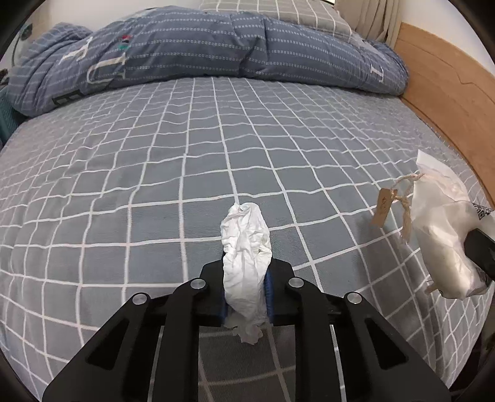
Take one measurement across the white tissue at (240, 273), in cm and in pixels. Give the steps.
Real span ≈ 2.1 cm
Opposite edges: (223, 274), (265, 272)
Span in the image = √((265 - 223)² + (274 - 272)²) = 42 px
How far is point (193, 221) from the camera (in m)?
0.15
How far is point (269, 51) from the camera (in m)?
0.41
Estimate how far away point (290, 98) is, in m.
0.40
